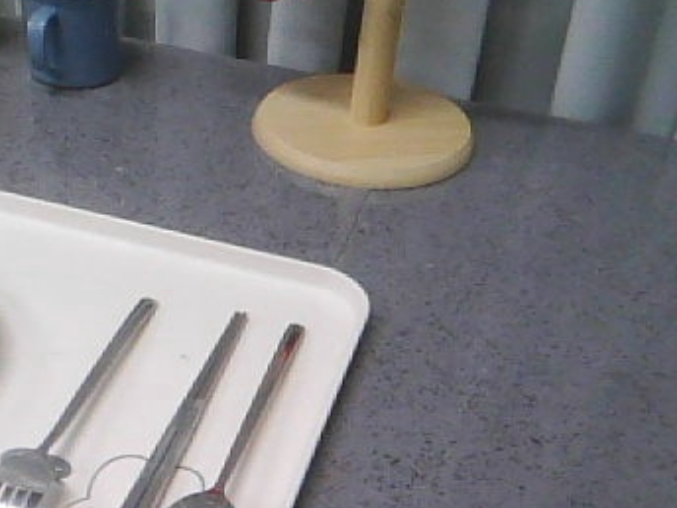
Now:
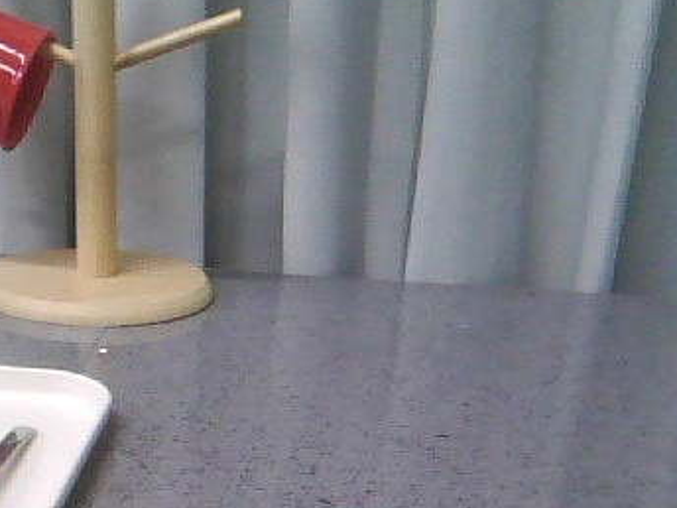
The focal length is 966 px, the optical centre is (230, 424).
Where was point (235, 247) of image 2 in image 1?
[506, 79]
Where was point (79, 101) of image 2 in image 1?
out of view
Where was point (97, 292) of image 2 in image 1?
[365, 150]
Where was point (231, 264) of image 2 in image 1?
[497, 98]
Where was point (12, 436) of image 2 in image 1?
[288, 335]
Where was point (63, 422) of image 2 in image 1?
[329, 323]
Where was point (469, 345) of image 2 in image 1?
out of view
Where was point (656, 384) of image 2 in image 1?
out of view
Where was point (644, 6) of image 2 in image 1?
out of view
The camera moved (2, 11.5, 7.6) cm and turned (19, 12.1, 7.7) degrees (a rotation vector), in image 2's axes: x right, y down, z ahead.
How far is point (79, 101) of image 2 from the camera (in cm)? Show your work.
Match in image 1: out of view, so can't triangulate
Depth: about 57.5 cm
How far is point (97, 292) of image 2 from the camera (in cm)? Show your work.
Match in image 1: (365, 150)
Lens distortion: small
Without the rotation = (365, 150) rotated by (-19, -12.1, -7.7) degrees = (142, 477)
Shift in y = 477 - 292 = 185 px
Pixels from centre = 477 - 424 = 53 px
Depth = (focal length * move down - pixels from centre * move ahead) / shift = (966 * 11.5 - 53 * 7.6) / 185 = (11109 - 402.8) / 185 = 10706.2 / 185 = 57.9 cm
